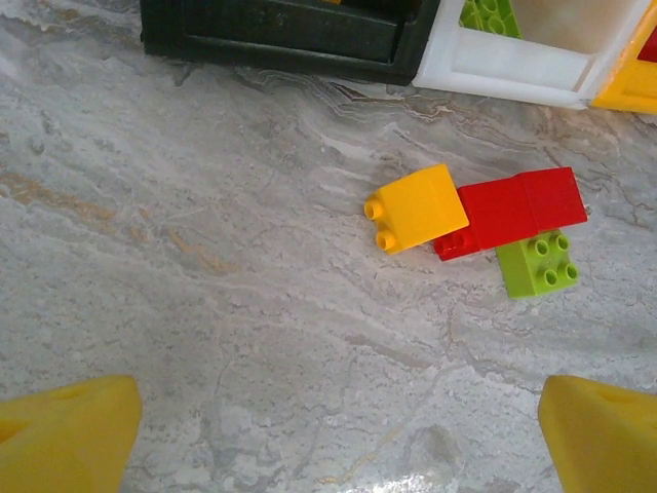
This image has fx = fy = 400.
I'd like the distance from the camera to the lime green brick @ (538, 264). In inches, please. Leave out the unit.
8.4
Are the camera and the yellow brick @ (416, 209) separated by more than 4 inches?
Yes.
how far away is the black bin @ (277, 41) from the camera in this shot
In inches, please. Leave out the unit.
6.6
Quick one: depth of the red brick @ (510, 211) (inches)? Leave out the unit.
7.7
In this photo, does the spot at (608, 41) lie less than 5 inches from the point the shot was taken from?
No.
